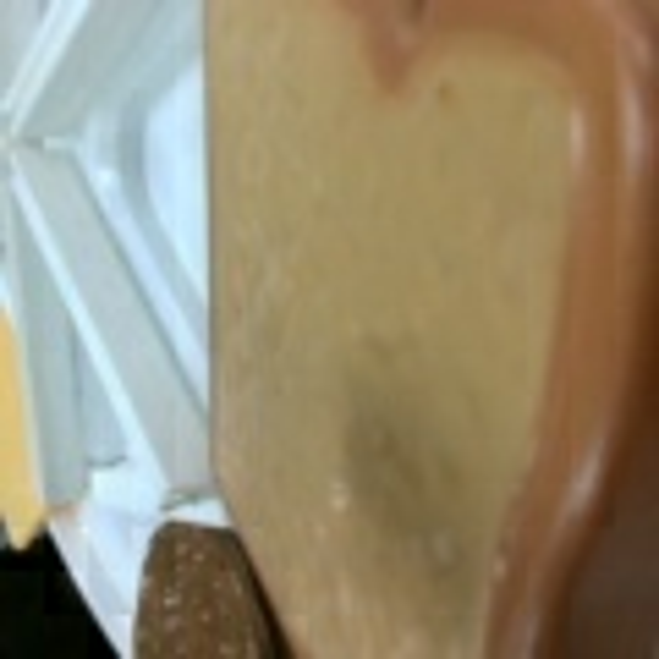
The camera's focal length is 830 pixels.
Query: Given the spot at 172,623 and the spot at 387,211, return the one closer to the camera.
Result: spot at 387,211
Query: I need to know: is the spot at 359,222 over 160 mm from the camera? Return a boolean.
Result: False
Query: The spot at 453,425 and the spot at 68,551: how much farther off is the second one (mm)? Leave out the unit.
Result: 190
Query: From the camera's point of view, is the spot at 398,63 more than 50 mm away? Return a boolean.
Result: True
Query: Tell me the distance from the camera to the spot at 507,447. Give it in mm. Leave out the unit.
Result: 55
